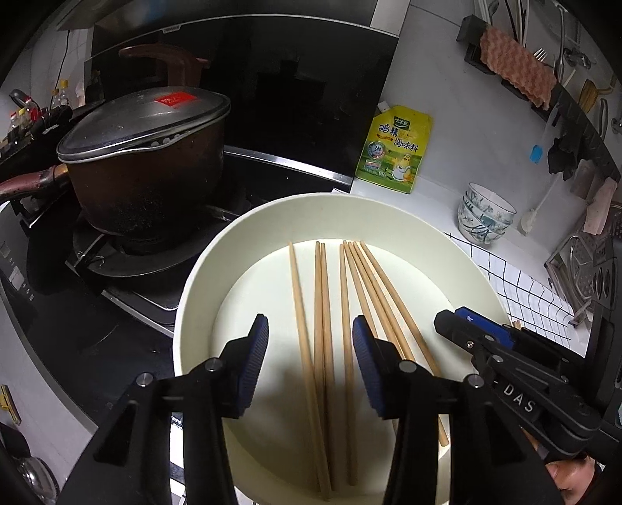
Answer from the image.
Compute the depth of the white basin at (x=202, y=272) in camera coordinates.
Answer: about 15.2 cm
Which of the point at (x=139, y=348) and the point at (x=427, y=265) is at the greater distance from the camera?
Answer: the point at (x=427, y=265)
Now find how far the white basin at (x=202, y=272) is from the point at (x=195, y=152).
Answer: about 10.2 cm
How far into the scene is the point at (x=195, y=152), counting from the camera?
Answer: about 16.8 cm
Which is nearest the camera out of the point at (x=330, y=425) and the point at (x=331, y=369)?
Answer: the point at (x=330, y=425)
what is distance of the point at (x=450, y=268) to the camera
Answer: about 24.3 cm
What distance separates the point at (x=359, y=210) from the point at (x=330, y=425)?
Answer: about 21.1 cm
